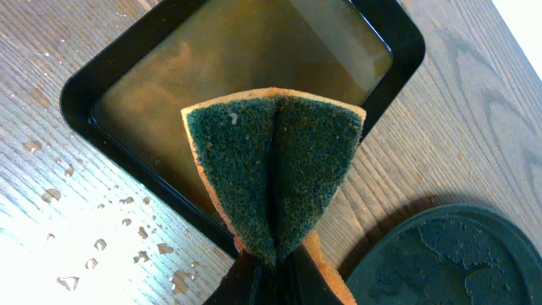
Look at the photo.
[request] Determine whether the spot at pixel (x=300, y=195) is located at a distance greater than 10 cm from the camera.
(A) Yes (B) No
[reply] (B)
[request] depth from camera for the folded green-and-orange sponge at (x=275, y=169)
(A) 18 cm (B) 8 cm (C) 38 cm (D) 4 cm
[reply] (B)
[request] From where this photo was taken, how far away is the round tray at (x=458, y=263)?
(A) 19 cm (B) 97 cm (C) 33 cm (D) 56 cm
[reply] (C)
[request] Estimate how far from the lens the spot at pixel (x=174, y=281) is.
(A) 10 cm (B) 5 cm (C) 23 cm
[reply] (C)
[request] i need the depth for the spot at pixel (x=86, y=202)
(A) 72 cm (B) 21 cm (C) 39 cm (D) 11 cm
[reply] (B)
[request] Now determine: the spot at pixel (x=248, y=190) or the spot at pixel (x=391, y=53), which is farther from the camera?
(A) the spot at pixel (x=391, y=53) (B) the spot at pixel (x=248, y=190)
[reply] (A)
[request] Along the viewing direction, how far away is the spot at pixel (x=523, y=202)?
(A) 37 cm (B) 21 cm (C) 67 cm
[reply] (A)
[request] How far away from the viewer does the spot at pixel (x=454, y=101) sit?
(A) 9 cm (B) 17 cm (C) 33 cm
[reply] (C)
